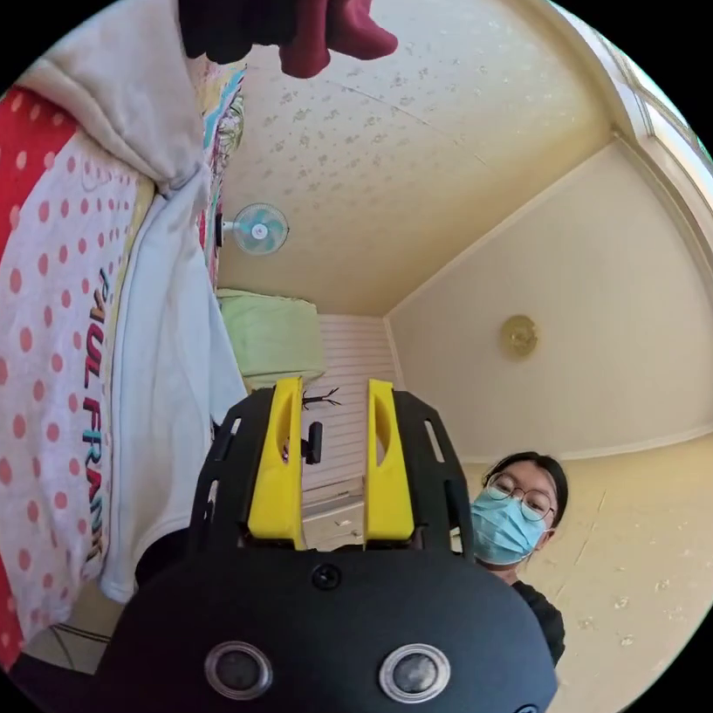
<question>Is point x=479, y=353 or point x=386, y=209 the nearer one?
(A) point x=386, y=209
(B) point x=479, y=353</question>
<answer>(A) point x=386, y=209</answer>
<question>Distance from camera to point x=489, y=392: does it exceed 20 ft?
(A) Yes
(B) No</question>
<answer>(B) No</answer>
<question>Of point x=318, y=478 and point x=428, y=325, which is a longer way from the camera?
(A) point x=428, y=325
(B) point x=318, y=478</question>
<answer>(A) point x=428, y=325</answer>
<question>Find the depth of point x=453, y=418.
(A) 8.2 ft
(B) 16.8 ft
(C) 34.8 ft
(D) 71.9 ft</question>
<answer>(A) 8.2 ft</answer>
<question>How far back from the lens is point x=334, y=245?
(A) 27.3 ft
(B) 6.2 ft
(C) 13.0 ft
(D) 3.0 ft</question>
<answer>(B) 6.2 ft</answer>
